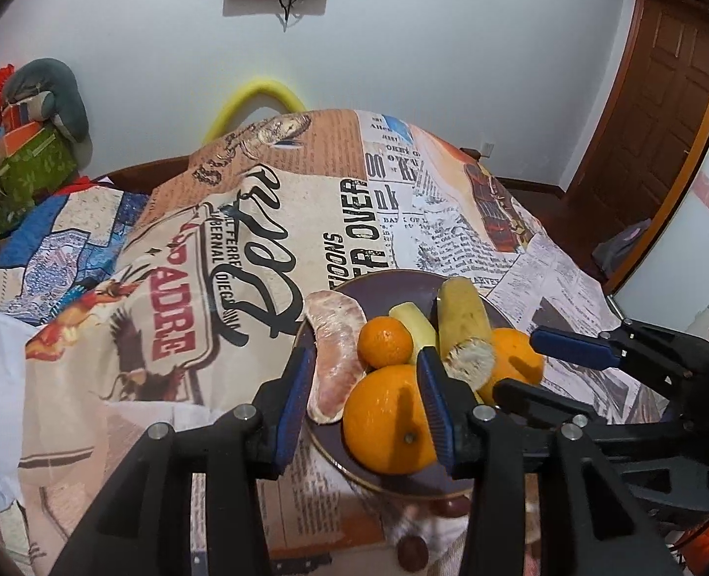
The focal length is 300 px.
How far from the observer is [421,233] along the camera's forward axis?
37.5cm

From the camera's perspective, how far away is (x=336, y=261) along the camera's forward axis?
0.313m

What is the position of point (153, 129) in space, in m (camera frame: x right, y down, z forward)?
(-0.919, -0.699, 1.003)

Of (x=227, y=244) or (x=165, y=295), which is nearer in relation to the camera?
(x=165, y=295)

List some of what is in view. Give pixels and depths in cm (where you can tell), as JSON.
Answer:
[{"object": "small mandarin", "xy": [384, 341], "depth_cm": 18.2}, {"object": "wooden door", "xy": [656, 109]}, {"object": "dark round plate", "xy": [410, 284], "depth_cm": 26.8}, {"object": "cloth-covered table", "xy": [277, 237], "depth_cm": 33.3}, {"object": "pale pomelo wedge", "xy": [334, 350], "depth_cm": 20.4}]

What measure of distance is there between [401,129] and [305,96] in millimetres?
846

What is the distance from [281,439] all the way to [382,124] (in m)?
0.586

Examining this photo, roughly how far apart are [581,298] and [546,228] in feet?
5.104

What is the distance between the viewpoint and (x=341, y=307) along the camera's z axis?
0.226 meters

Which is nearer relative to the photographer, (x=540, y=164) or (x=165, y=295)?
(x=165, y=295)

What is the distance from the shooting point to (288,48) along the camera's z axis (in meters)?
0.932

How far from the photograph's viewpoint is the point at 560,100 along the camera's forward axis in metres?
1.303

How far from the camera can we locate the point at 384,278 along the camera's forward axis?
268mm

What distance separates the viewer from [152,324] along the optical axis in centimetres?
21.6

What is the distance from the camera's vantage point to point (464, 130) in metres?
1.427

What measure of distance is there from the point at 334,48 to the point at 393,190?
102.7 cm

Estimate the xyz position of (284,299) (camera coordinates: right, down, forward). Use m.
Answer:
(-0.062, 0.010, 0.265)

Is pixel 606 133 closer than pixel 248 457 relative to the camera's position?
No
